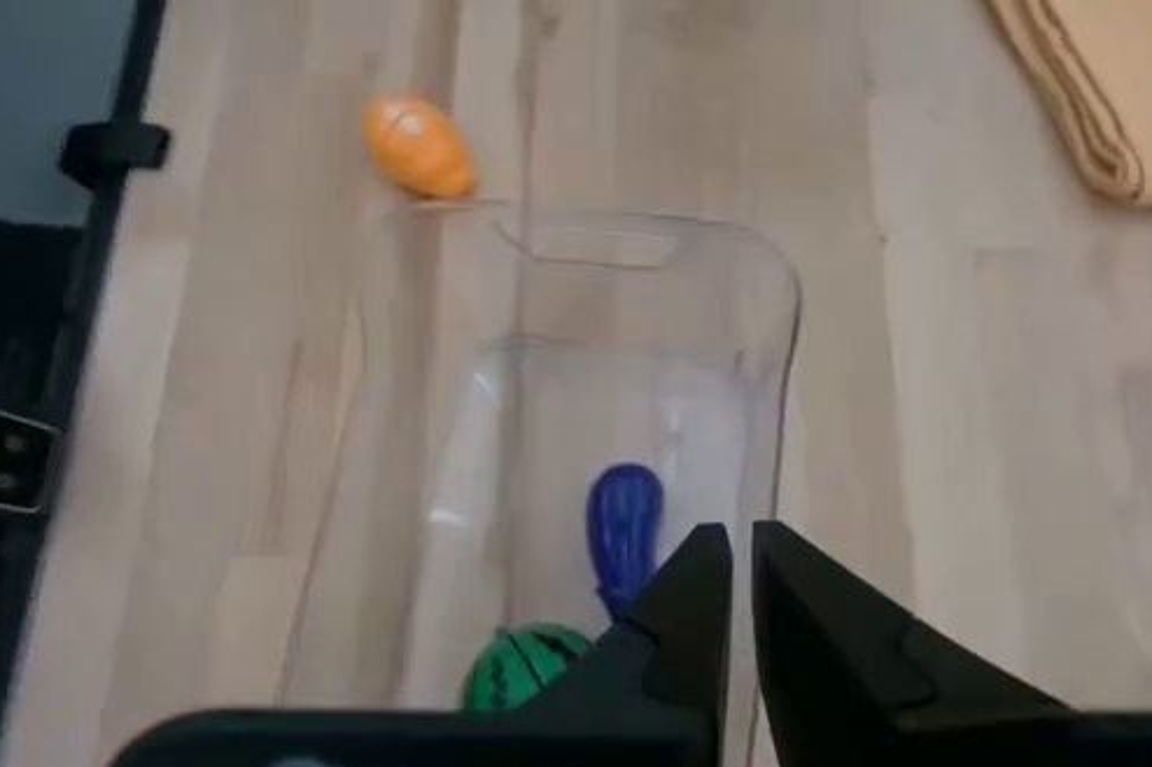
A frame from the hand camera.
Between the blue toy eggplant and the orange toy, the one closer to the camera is the blue toy eggplant.
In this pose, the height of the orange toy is 3 cm.
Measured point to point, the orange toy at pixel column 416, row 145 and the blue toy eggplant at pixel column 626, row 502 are 19 cm apart.
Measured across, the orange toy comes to 4 cm.
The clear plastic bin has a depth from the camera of 35 cm.
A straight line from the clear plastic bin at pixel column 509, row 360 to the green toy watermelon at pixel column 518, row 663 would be 14 cm long.
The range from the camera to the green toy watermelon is 26 cm.
